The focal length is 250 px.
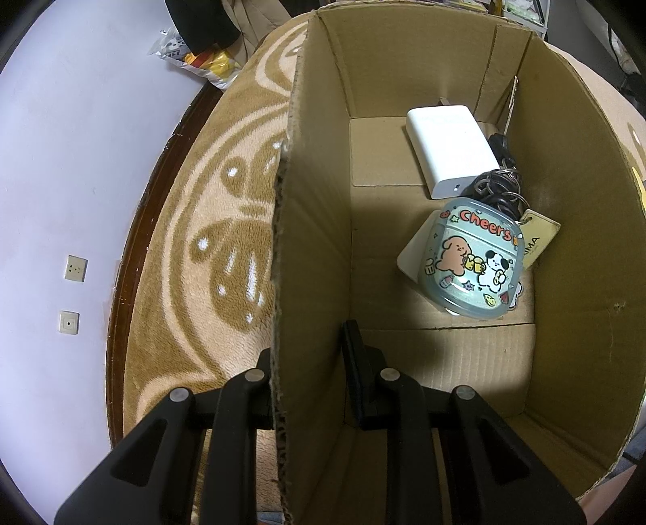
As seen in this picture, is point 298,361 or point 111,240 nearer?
point 298,361

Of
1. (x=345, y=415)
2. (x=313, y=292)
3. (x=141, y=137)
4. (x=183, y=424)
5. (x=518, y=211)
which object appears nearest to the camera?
(x=183, y=424)

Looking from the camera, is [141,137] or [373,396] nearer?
[373,396]

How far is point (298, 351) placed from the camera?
0.236ft

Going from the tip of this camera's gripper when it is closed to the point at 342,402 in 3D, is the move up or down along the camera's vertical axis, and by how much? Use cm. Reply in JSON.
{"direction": "down", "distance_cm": 5.0}

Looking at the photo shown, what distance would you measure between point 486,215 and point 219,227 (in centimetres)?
21.0

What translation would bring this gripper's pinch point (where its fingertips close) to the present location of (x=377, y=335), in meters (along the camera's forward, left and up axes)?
(0.019, -0.036, -0.010)

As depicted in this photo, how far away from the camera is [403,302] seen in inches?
5.89

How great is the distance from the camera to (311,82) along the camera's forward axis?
8.2 centimetres

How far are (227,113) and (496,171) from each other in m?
0.297

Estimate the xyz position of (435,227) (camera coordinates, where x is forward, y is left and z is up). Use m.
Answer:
(0.117, -0.059, 0.018)

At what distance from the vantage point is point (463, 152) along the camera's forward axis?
0.129 m

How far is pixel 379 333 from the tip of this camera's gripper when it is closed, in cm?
4.3

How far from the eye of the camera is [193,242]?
0.727 feet

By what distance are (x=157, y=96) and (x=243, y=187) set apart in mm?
962

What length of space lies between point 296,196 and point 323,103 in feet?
0.209

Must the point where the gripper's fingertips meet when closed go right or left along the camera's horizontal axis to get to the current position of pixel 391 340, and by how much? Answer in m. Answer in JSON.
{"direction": "right", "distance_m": 0.045}

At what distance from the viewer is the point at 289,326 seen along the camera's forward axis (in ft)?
0.215

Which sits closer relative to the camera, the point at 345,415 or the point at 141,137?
the point at 345,415

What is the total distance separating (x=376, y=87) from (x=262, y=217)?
0.141 m

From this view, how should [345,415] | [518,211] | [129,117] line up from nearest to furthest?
[518,211], [345,415], [129,117]

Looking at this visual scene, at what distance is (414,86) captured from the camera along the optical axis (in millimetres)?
140

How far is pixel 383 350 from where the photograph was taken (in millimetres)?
146

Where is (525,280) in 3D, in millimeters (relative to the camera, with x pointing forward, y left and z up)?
(129, -143, -11)

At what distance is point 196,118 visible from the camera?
0.905 metres

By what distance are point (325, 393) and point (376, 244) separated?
100 millimetres

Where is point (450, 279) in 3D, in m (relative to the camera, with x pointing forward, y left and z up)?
(0.104, -0.061, -0.007)
